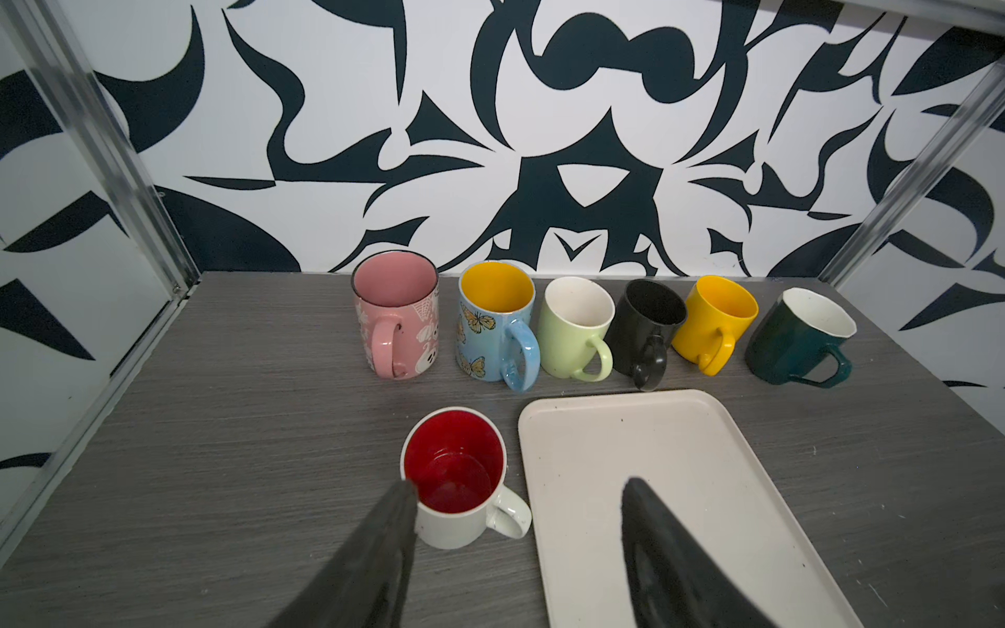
- In Hebrew reading order, which of the handle @ x=507, y=513 or the yellow mug @ x=706, y=332 would be read last?
- The handle.
- Trimming the image from the bottom edge upward, which of the black mug @ x=644, y=347 or the handle @ x=507, y=513 stays visible longer?
- The black mug.
- If the yellow mug @ x=706, y=332 were picked up and set down right beside the handle @ x=507, y=513, would it have moved mostly away from the camera or toward the camera?
- Toward the camera.
- In a camera frame with z pointing forward, is the z-offset from the handle @ x=507, y=513 to the yellow mug @ x=706, y=332 positive or negative?
- Positive.
- To make the handle @ x=507, y=513 bump the yellow mug @ x=706, y=332 by a sideways shove, should the shove go leftward or rightward, as the camera sees it?
- Rightward.
